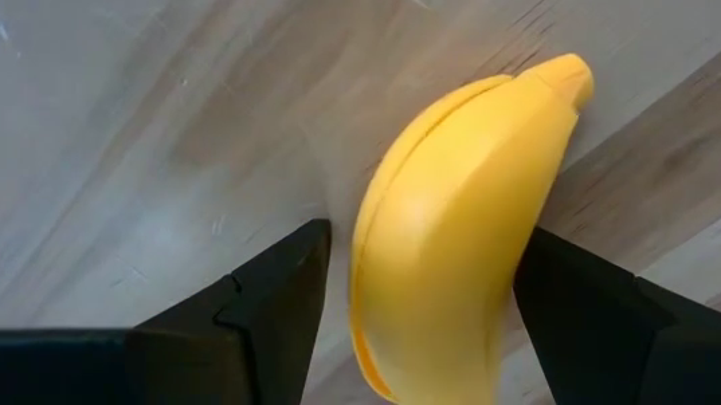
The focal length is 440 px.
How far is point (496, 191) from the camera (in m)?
0.082
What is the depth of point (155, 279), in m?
0.108
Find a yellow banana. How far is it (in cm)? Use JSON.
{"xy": [457, 217], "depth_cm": 8.2}
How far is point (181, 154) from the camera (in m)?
0.092
